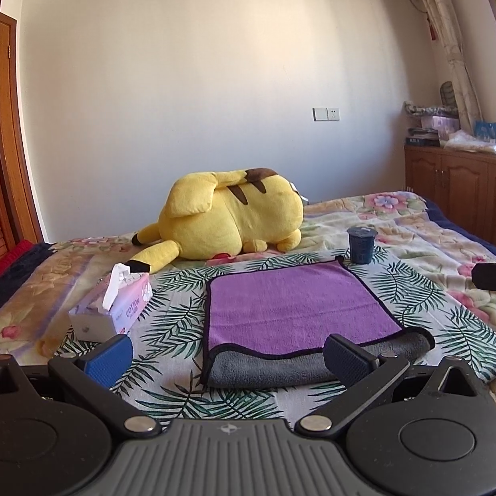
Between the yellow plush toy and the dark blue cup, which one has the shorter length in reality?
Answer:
dark blue cup
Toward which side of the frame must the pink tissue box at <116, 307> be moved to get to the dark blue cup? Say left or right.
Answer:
right
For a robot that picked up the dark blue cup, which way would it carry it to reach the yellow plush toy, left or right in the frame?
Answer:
left
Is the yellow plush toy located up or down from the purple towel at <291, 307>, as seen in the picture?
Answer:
up
